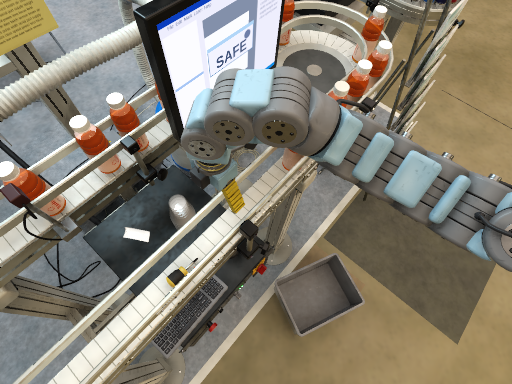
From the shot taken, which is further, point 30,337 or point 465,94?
point 465,94

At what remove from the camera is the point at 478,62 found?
8.966 feet

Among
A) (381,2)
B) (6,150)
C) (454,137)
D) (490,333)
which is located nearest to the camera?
(6,150)

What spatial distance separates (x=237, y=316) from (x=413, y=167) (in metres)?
1.463

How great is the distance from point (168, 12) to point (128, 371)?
111.5 cm

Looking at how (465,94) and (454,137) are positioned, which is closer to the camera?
(454,137)

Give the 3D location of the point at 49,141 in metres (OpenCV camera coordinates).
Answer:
(-1.489, -0.364, 2.108)

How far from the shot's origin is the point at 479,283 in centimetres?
178.8

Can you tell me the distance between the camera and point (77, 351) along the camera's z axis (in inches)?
60.06

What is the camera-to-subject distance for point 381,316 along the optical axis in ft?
5.496

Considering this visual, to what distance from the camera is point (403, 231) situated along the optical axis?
1.921 metres

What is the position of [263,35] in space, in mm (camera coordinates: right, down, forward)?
(19, -387, 722)

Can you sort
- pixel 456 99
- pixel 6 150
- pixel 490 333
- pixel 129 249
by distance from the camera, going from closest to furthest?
1. pixel 129 249
2. pixel 6 150
3. pixel 490 333
4. pixel 456 99

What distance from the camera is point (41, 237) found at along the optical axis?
72.1 cm

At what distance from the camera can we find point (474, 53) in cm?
279.0

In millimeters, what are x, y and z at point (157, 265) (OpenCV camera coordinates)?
(-360, 269, 1070)

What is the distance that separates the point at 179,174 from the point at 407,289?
58.52 inches

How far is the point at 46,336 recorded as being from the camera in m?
1.550

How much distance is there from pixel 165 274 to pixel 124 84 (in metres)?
2.151

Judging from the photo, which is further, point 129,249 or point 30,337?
point 30,337

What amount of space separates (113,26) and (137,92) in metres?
0.901

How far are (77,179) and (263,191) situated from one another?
49.5 centimetres

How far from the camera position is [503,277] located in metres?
1.813
